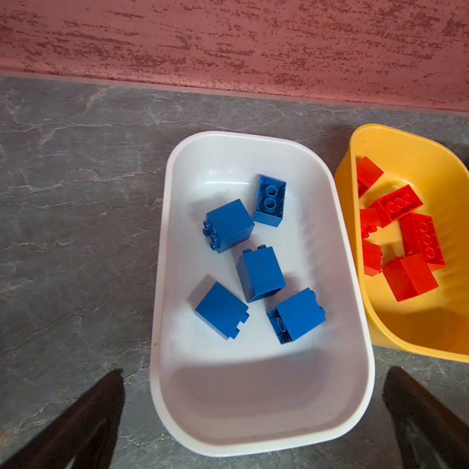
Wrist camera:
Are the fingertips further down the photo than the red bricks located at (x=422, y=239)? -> yes
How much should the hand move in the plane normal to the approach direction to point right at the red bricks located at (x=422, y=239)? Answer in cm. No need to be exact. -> 21 right, 6 down
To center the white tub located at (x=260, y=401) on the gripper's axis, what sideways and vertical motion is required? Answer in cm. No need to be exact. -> 1 right, 14 down
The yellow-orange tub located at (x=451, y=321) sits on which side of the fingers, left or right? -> right
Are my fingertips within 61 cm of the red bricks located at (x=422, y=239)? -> yes
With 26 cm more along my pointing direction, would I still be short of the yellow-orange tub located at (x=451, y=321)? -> no
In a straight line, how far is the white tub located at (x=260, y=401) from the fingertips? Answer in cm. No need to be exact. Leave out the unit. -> 16
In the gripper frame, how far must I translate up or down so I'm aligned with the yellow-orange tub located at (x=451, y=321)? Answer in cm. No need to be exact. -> 13 down
